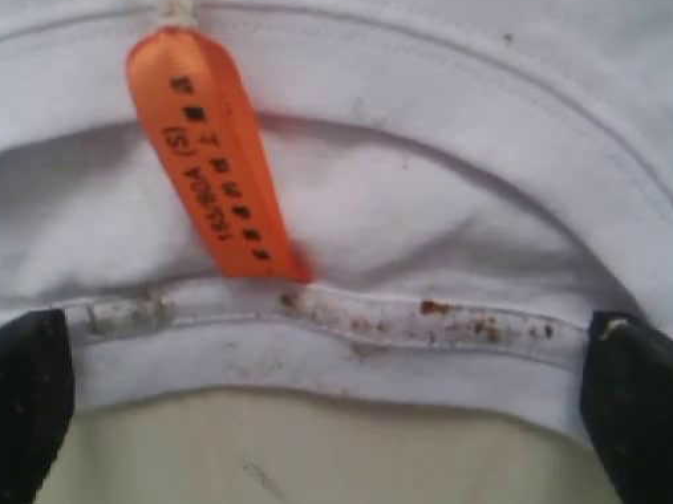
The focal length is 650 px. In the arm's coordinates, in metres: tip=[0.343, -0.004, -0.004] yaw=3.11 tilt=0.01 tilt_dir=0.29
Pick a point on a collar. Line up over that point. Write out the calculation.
Collar: at (461, 346)
Where the gripper would land: (334, 326)
Gap right in the image ≈ 0.026 m
Gap up in the image ≈ -0.004 m
Image right, in the arm's axes = (cos(yaw), sin(yaw)) = (cos(3.11), sin(3.11)) = (-1.000, 0.032)
Image up, in the arm's axes = (-sin(yaw), cos(yaw)) = (-0.032, -1.000)
Move = gap right · image right + gap up · image up = 0.026 · (-1.000, 0.032) + (-0.004) · (-0.032, -1.000) = (-0.026, 0.005) m
New position = tip + move = (0.343, -0.004) + (-0.026, 0.005) = (0.317, 0.001) m
Length of the move = √((-0.026)² + 0.005²) = 0.026 m
Already lined up (within 0.02 m)? 0.026 ≥ 0.02, so no
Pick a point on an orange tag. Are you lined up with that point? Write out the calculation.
Orange tag: at (215, 161)
Where the gripper would land: (334, 326)
Gap right in the image ≈ -0.020 m
Gap up in the image ≈ 0.037 m
Image right, in the arm's axes = (cos(yaw), sin(yaw)) = (cos(3.11), sin(3.11)) = (-1.000, 0.032)
Image up, in the arm's axes = (-sin(yaw), cos(yaw)) = (-0.032, -1.000)
Move = gap right · image right + gap up · image up = -0.020 · (-1.000, 0.032) + 0.037 · (-0.032, -1.000) = (0.019, -0.038) m
New position = tip + move = (0.343, -0.004) + (0.019, -0.038) = (0.362, -0.042) m
Length of the move = √(0.019² + (-0.038)²) = 0.042 m
Lined up (within 0.02 m)? 0.042 ≥ 0.02, so no
